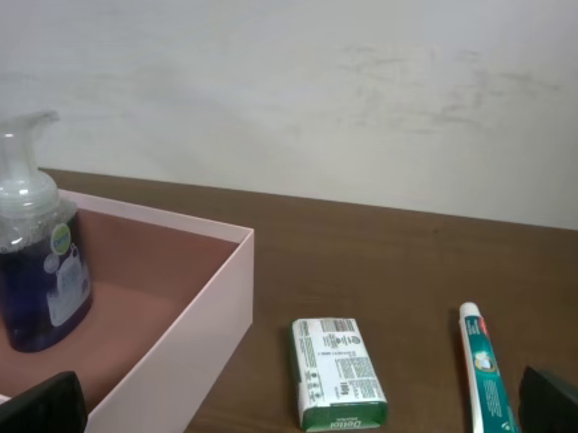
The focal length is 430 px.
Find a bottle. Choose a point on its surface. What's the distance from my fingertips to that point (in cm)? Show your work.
Where the fingertips would meet: at (290, 396), depth ≈ 9.5 cm
Bottle: at (27, 234), depth ≈ 29.5 cm
Forward = object depth - fingertip depth = 29.5 - 9.5 = 20.0 cm
Right of the fingertips ≈ -18.1 cm
Down from the fingertips ≈ -3.7 cm
Distance = √(forward² + right² + down²) = √(20.0² + (-18.1)² + (-3.7)²) = 27.2 cm
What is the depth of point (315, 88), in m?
0.565
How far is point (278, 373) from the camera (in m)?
0.330
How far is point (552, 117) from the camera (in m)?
0.539
